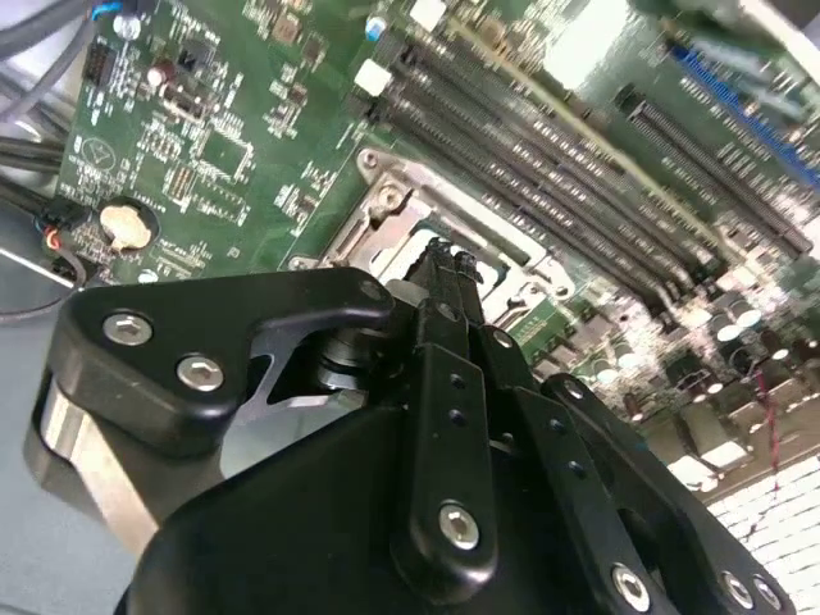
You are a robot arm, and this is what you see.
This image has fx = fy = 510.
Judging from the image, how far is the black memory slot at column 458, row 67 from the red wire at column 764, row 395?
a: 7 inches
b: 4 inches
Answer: a
